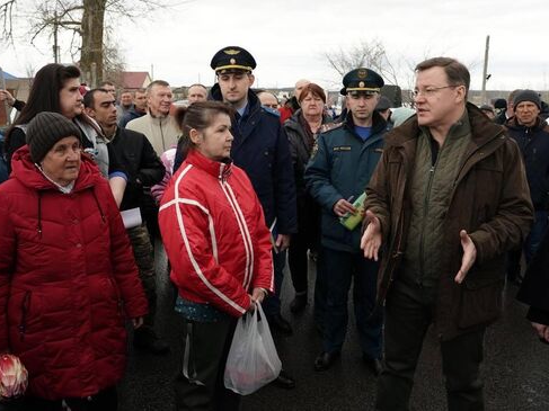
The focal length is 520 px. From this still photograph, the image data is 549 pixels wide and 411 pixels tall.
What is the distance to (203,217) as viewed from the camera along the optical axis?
2.50 m

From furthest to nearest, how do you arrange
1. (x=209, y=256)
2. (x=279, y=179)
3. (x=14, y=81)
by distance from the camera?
(x=14, y=81), (x=279, y=179), (x=209, y=256)

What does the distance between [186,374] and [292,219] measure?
1519 mm

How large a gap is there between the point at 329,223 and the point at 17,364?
228 cm

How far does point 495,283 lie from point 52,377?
87.8 inches

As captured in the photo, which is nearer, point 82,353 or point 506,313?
point 82,353

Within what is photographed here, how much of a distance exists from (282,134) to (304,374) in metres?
1.80

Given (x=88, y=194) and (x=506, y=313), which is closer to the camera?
(x=88, y=194)

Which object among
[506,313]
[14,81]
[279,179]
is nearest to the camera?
[279,179]

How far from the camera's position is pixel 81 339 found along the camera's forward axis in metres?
2.45

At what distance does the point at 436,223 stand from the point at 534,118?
13.0 feet

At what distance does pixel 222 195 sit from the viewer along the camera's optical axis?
103 inches

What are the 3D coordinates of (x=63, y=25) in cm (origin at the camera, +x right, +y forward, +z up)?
(-645, 1569, 552)

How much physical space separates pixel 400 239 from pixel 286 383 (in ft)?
5.11

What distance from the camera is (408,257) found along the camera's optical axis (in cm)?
273

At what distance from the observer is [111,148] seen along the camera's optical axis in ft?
11.3

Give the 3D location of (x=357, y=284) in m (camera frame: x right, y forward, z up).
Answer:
(0.64, 3.97, -0.61)

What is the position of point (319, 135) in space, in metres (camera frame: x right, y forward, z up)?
(0.34, 3.95, 0.53)

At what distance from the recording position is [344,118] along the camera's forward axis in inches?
159

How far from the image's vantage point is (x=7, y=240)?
7.52 ft

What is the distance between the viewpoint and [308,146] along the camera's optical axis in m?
5.01

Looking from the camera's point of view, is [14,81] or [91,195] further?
[14,81]

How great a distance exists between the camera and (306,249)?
17.0ft
